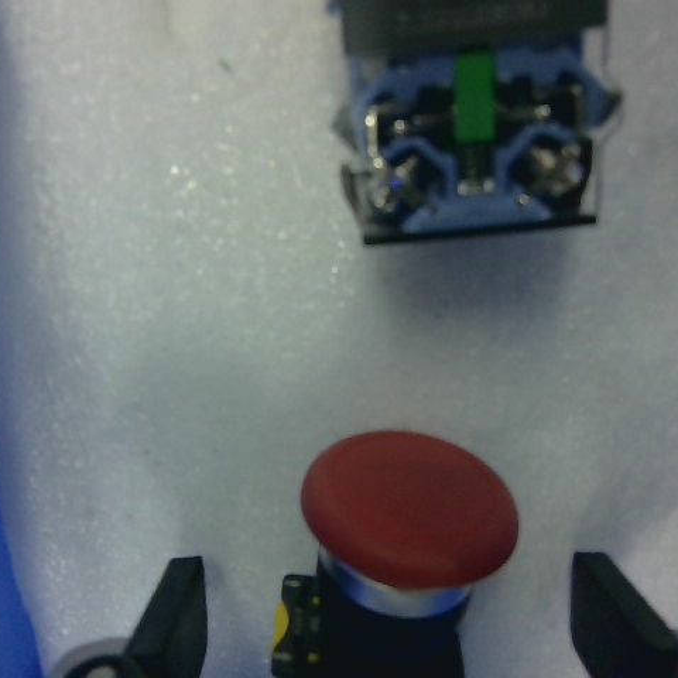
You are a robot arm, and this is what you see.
Q1. Is the red button's width under 3.2 inches? Write 1 for yes and 0 for no.
A1. 1

Q2. From where this photo was taken, how far away is the red button? Tell me briefly.
A2. Depth: 4.9 inches.

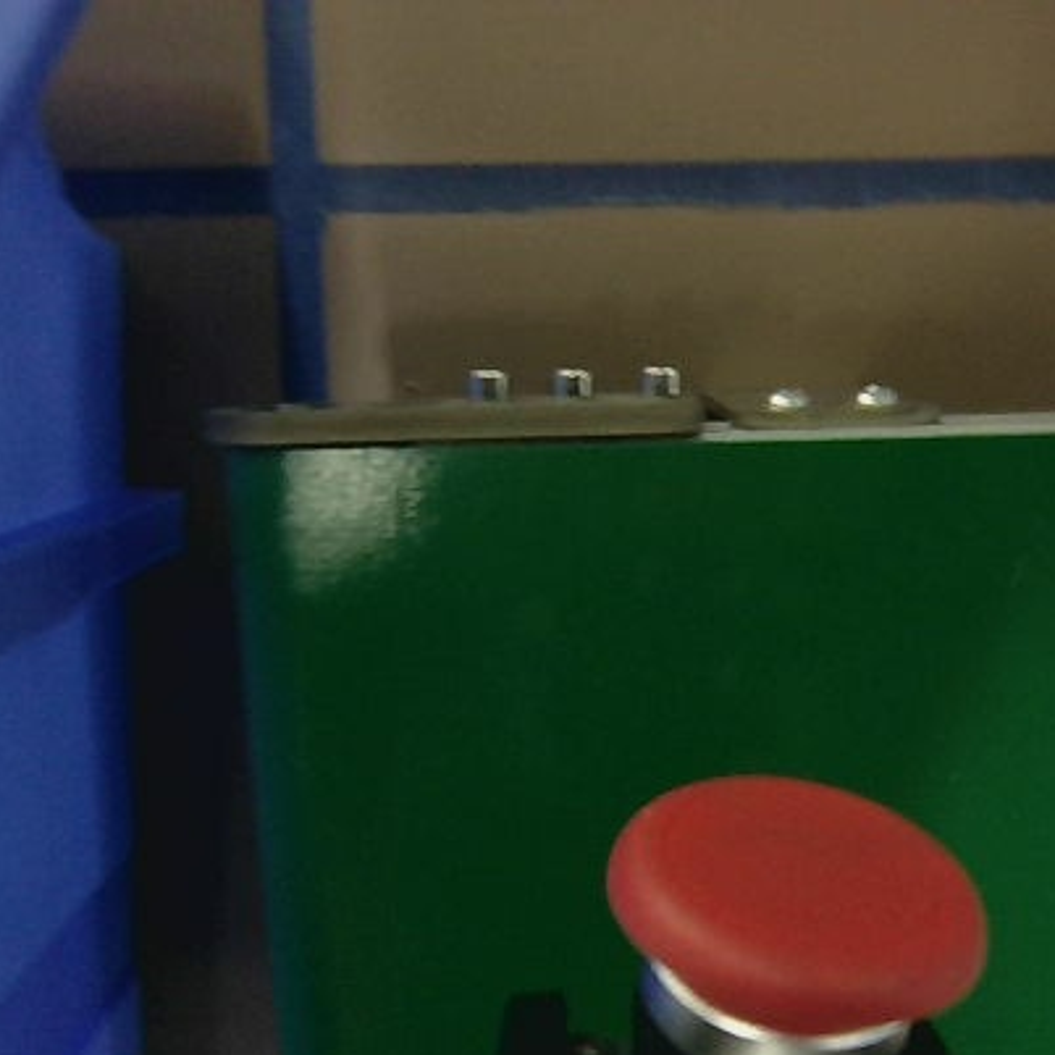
Q3. From where this photo was taken, how far away is the red button? Tell me briefly.
A3. Depth: 5.0 inches.

